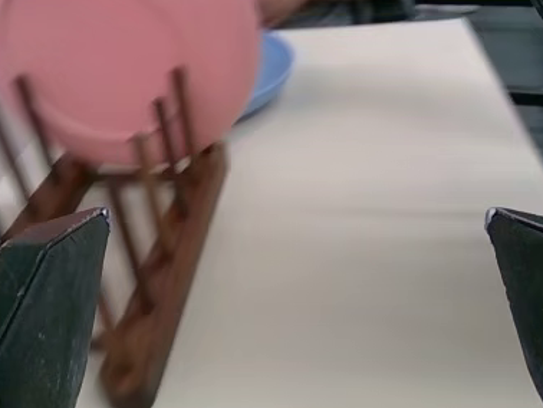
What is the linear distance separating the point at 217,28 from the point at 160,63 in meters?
0.043

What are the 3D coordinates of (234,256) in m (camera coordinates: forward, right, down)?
(0.339, -0.022, 0.032)

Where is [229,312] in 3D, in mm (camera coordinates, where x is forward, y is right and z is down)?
(304, -23, 59)

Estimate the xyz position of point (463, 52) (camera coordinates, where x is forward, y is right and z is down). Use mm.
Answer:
(550, 186, -147)

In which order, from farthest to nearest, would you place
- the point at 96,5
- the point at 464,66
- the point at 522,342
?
the point at 464,66 > the point at 96,5 > the point at 522,342

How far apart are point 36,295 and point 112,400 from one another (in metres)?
0.208

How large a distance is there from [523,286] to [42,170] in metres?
0.398

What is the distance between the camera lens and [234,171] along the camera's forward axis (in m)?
0.411

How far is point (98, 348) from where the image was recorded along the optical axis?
0.944 feet

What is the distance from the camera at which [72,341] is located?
0.264 feet

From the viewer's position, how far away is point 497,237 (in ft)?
0.337

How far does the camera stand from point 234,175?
1.331 ft

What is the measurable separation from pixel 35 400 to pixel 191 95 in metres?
0.302

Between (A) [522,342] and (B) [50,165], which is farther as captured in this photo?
(B) [50,165]

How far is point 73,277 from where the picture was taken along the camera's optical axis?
83 millimetres

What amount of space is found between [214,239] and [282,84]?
0.192 meters

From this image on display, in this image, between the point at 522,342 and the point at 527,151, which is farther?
the point at 527,151

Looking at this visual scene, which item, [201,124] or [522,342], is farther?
[201,124]

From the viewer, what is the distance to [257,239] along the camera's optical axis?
34.9 cm

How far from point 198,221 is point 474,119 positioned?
23.6 centimetres

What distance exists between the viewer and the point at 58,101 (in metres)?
0.374

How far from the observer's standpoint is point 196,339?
0.290 metres

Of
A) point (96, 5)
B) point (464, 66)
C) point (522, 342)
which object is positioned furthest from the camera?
point (464, 66)
